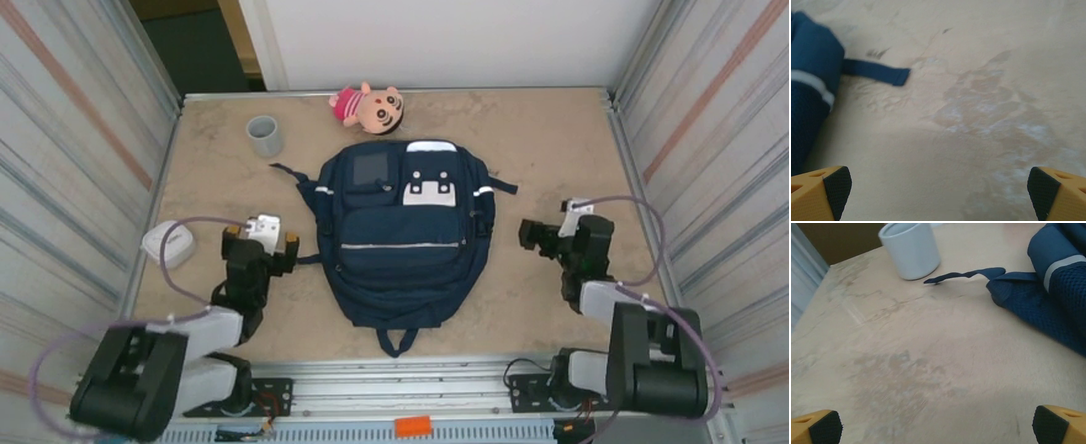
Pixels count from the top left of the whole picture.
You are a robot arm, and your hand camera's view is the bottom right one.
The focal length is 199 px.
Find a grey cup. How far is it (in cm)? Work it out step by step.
Position in the image: (910, 249)
Edge pixels: (890, 255), (935, 240)
Apparent span = √((935 - 890)² + (255 - 240)²) = 47 px
Physical span ≈ 7.0 cm
Distance from the camera = focal length · physical span / apparent span = 199 · 7.0 / 47 = 29.6 cm
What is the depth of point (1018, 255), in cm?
27.1
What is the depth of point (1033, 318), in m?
0.184
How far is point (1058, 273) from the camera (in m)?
0.163
